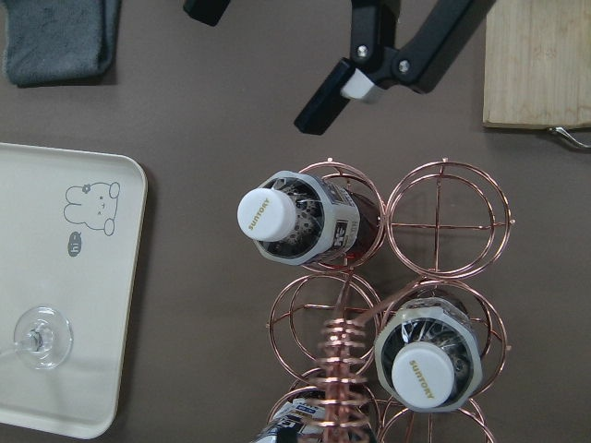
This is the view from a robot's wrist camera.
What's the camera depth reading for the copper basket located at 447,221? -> approximately 17.2 inches
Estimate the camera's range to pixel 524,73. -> approximately 16.8 inches
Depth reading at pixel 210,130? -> approximately 18.5 inches
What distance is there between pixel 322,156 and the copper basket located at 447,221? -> approximately 5.7 inches
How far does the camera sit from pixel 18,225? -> approximately 19.1 inches
